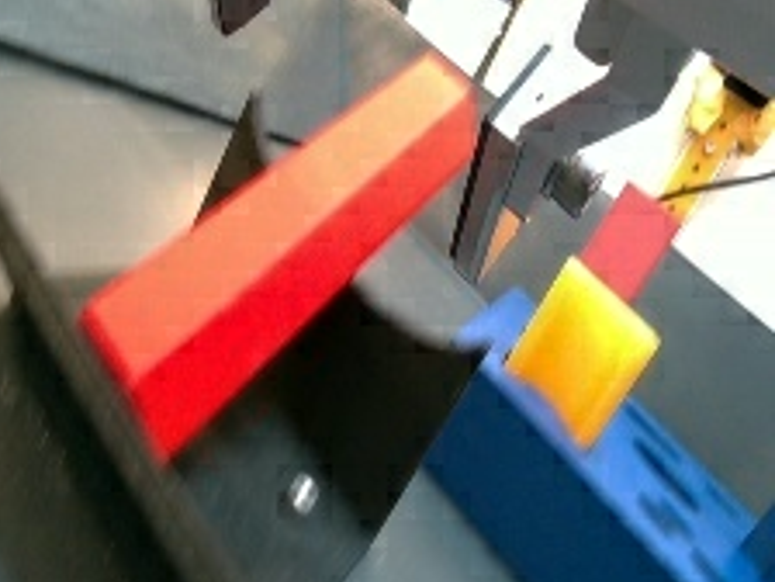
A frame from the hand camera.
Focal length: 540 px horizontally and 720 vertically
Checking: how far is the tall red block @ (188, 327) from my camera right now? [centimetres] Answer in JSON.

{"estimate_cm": 13.8}

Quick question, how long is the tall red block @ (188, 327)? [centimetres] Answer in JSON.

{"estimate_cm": 15.1}

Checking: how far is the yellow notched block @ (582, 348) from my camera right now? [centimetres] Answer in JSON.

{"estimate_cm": 26.6}

